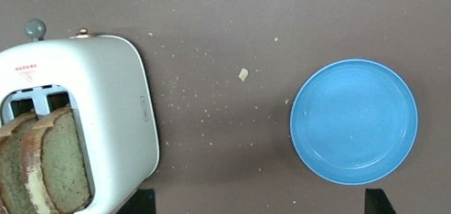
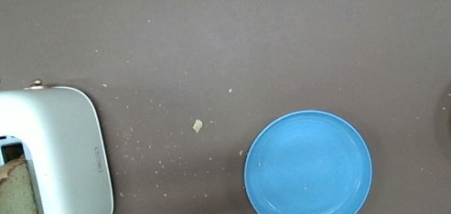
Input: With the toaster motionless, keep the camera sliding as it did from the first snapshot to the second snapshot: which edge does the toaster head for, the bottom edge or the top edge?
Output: the bottom edge
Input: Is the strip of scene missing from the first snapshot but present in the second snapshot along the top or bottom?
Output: top
